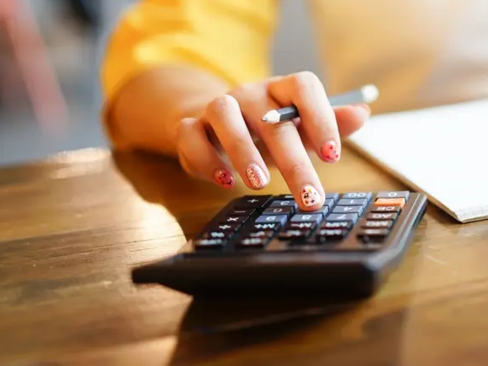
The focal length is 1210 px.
Prompt: How far into the scene is the pen, counting from the camera (cm)? Roughly is fine. Don't use digits.
Response: eighty-four centimetres

Prompt: I'd like to know the distance between the spot at pixel x=430, y=2 and the pen seen at x=333, y=101. Use cm. Roughly is fine. Don't use digits.
Response: twenty-six centimetres

Prompt: Which one is more distant from the lens: the spot at pixel x=430, y=2 or the black calculator seen at x=295, y=247?
Response: the spot at pixel x=430, y=2

Prompt: What depth does the camera see the spot at pixel x=340, y=19 at (cm)? Roughly is fine. Don't use digits.
Response: one hundred nine centimetres

Prompt: Checking: how far is the spot at pixel x=330, y=246 from my camera right now (cm)? Roughly is fine. Don't use digits.
Response: sixty-one centimetres

